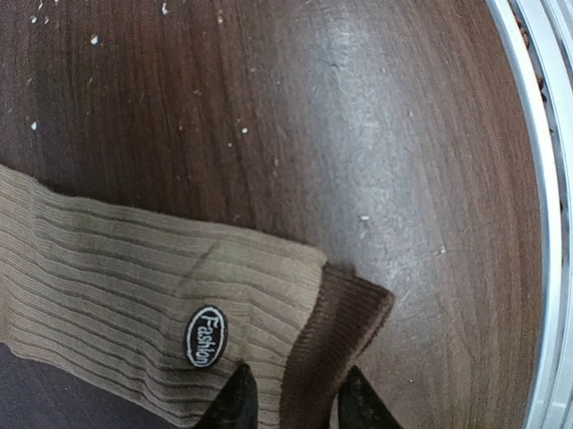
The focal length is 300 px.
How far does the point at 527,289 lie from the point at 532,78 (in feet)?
0.315

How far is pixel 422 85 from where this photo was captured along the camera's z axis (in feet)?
0.308

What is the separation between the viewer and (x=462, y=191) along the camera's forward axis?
0.099m

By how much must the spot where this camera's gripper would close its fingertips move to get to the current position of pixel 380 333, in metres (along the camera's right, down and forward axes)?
(0.031, -0.012, 0.010)

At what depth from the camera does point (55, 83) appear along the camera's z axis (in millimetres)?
84

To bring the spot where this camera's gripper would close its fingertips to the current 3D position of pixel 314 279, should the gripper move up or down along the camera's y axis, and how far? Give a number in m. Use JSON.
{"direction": "up", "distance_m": 0.035}

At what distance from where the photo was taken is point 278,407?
0.098 meters

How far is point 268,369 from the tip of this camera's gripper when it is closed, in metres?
0.011

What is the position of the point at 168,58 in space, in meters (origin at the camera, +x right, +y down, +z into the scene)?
(-0.043, -0.057, 0.087)

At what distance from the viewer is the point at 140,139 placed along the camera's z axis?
0.090m

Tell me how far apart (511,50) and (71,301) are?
213mm

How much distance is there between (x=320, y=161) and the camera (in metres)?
0.095

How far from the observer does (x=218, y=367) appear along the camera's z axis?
0.096 metres

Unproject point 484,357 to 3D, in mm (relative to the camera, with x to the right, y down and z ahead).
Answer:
(86, 60, 108)

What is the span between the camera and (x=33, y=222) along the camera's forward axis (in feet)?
0.292

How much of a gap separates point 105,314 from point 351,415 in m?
0.092

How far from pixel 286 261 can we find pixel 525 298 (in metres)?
0.110

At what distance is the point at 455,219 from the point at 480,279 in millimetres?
29

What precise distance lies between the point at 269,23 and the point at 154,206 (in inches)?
2.91

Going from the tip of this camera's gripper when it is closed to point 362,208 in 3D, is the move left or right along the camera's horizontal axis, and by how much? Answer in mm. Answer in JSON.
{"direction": "right", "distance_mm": 21}

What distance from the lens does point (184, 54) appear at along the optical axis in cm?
8.8

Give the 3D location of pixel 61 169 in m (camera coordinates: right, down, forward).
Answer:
(-0.087, -0.020, 0.089)
